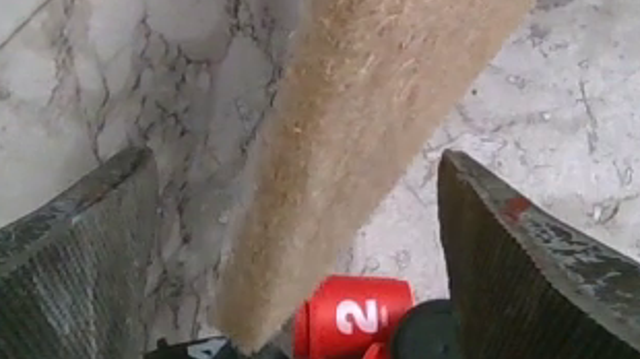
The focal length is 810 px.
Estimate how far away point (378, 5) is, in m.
0.094
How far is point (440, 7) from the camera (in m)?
0.121
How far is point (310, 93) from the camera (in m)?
0.099
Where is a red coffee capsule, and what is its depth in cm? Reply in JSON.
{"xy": [352, 312], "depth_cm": 29.0}
